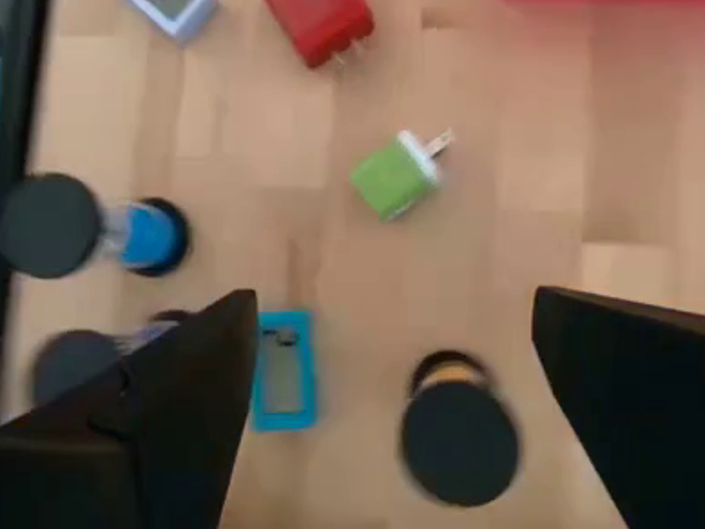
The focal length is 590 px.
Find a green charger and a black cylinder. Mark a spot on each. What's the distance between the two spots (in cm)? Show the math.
Green charger: pixel (394, 178), depth ≈ 29.7 cm
Black cylinder: pixel (459, 433), depth ≈ 21.1 cm
Offset in the image plane ≈ 9.9 cm
Depth offset = 29.7 - 21.1 = 8.6 cm
Total distance = √(offset in the image plane² + depth offset²) = √(9.9² + 8.6²) = 13.1 cm
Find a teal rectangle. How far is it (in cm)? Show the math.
Position in the image: (281, 372)
Edges: (285, 312), (285, 430)
Size in the image = 430 - 312 = 118 px
Actual size ≈ 6.1 cm
Depth = focal length × actual size / size in the image = 590 × 6.1 / 118 = 30.5 cm
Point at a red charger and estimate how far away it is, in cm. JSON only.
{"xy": [316, 0], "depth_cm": 31.3}
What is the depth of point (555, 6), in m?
0.322
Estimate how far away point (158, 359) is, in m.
0.077
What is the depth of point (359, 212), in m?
0.327
